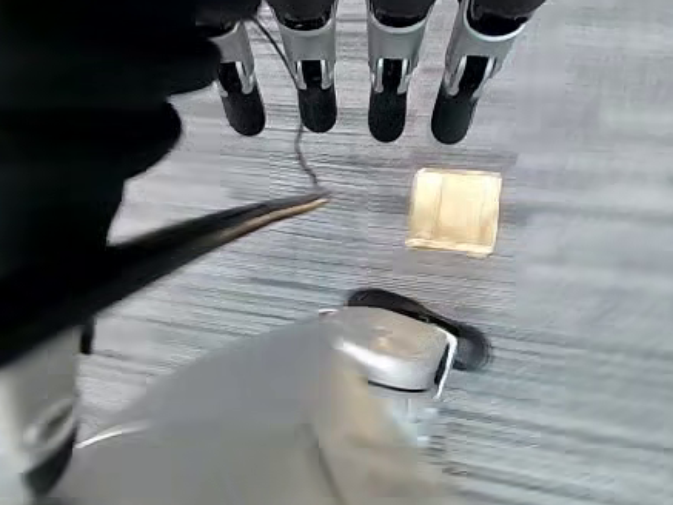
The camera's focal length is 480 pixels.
<question>What's the z-distance of the surface at (505, 213) from the camera?</question>
<answer>~61.1 cm</answer>
<question>How far from the surface at (241, 94) is the surface at (505, 213)?</question>
<answer>~50.8 cm</answer>
<question>Let me know the depth of the surface at (62, 451).</question>
<answer>~8.3 cm</answer>
<question>For this image, determine the depth of the surface at (90, 60).</question>
<answer>~4.9 cm</answer>
<question>How far do you reckon the surface at (508, 279) is from the surface at (62, 451)?</question>
<answer>~57.9 cm</answer>
<question>depth from camera for the surface at (445, 239)</question>
<answer>~61.0 cm</answer>
<question>What's the camera's distance to the surface at (508, 279)?</question>
<answer>~60.1 cm</answer>
